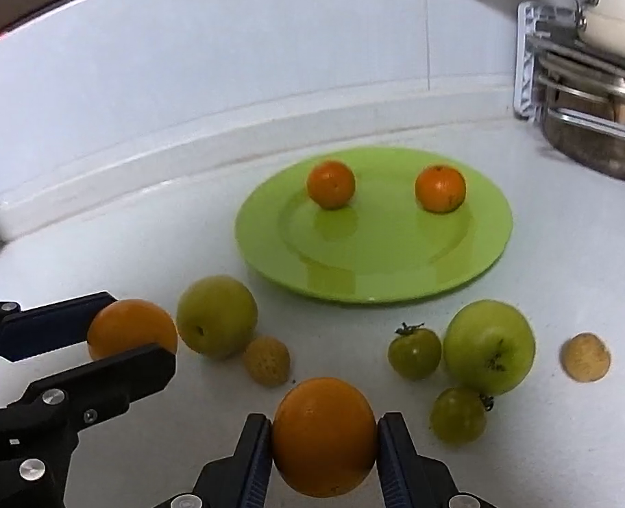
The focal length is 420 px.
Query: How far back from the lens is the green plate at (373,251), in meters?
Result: 0.311 meters
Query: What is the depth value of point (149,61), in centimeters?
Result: 40.8 centimeters
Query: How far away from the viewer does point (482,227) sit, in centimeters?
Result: 30.2 centimeters
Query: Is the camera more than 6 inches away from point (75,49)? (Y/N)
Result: Y
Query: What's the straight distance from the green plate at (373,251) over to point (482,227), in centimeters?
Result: 8.5 centimeters
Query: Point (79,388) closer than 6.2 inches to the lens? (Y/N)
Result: Y
